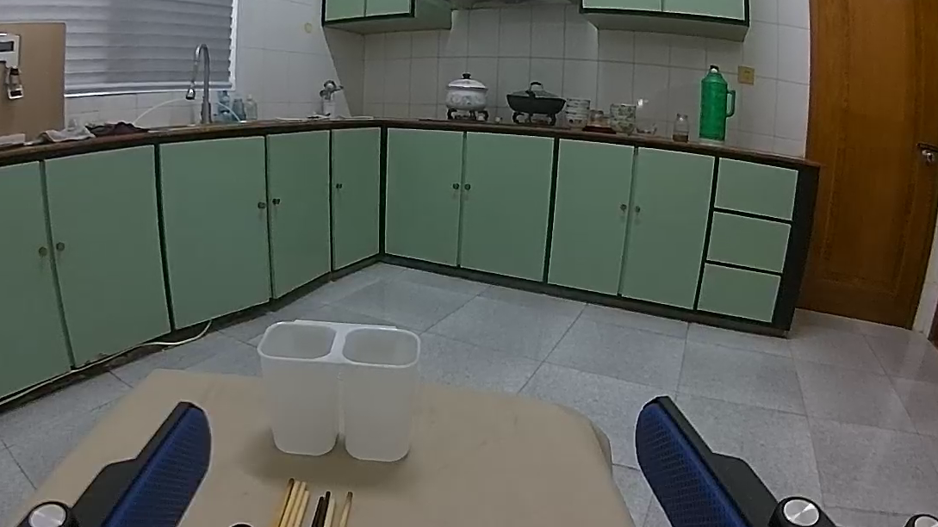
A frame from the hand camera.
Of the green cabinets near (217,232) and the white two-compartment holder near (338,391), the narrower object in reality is the white two-compartment holder.
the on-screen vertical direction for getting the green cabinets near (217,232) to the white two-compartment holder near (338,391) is down
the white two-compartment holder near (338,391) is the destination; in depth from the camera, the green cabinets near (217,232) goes closer
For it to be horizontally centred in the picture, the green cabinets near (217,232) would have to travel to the right.
